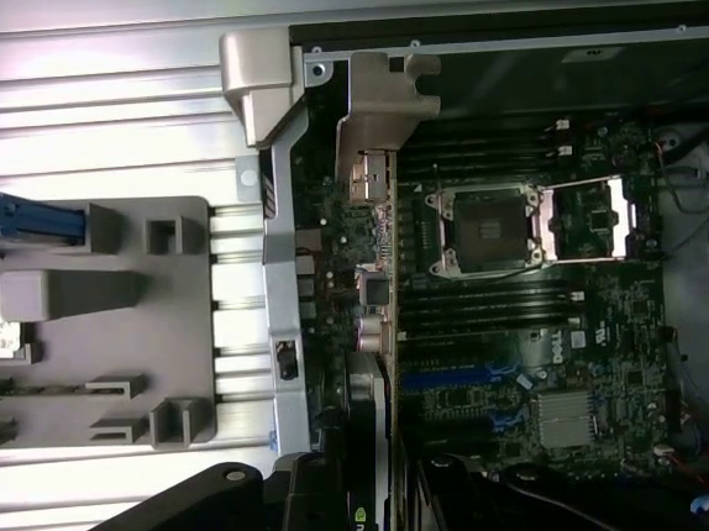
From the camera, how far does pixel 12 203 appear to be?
0.28m

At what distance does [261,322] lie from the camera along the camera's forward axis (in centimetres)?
41.2

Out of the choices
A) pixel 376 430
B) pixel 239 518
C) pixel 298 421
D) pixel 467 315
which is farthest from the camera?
pixel 467 315

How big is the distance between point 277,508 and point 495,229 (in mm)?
335

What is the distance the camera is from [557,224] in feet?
1.31

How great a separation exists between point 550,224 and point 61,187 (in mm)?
408

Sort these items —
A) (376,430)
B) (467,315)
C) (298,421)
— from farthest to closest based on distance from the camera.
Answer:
(467,315) → (298,421) → (376,430)

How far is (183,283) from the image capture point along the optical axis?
1.328 ft

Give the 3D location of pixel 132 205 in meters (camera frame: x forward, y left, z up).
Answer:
(0.404, 0.186, 0.050)

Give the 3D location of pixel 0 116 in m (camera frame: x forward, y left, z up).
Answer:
(0.406, 0.301, 0.127)

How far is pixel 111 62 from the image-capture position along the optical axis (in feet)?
1.34

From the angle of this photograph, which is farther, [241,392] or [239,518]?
[241,392]

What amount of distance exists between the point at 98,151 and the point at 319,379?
0.28 metres

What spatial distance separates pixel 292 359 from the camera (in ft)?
0.80

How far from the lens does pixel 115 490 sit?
405 millimetres

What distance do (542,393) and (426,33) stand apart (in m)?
0.29

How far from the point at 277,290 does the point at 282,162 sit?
70mm

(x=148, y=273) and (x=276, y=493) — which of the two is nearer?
(x=276, y=493)

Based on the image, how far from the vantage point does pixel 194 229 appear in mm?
394

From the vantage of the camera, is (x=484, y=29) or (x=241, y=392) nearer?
(x=484, y=29)

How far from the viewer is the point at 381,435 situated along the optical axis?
5.47 inches

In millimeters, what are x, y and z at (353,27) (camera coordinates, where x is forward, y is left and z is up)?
(246, 0, 119)
